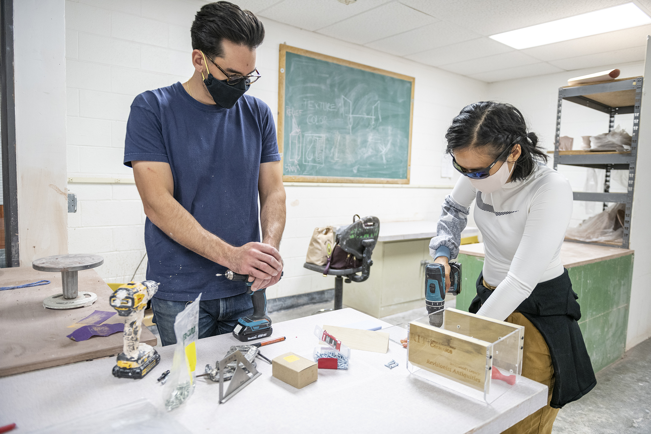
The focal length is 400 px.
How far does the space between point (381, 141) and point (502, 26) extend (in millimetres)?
1482

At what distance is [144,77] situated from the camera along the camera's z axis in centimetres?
287

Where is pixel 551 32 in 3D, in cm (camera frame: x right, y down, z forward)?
(199, -162, 356)

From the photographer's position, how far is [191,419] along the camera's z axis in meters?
0.76

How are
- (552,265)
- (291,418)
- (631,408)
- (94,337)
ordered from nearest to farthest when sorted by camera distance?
(291,418)
(94,337)
(552,265)
(631,408)

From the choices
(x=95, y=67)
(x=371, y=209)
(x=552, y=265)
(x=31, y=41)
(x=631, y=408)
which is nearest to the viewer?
(x=552, y=265)

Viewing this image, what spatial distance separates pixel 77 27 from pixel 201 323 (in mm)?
2387

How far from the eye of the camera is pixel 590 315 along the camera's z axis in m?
2.44

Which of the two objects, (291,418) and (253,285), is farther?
(253,285)

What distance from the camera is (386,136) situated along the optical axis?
14.1ft

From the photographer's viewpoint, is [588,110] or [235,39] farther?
[588,110]

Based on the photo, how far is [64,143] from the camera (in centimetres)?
177

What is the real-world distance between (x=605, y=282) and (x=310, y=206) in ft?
7.65

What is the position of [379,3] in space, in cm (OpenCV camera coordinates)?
(40, -159, 302)

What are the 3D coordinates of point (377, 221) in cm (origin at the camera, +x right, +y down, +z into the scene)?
(34, 3, 269)

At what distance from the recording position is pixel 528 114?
5078mm

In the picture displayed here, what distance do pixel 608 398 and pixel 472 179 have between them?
1944mm

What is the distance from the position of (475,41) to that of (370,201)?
5.93 ft

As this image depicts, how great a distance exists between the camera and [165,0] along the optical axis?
2.89 meters

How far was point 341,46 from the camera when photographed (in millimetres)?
3859

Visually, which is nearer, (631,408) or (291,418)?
(291,418)

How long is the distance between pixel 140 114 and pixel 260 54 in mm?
2442

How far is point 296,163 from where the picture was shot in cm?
369
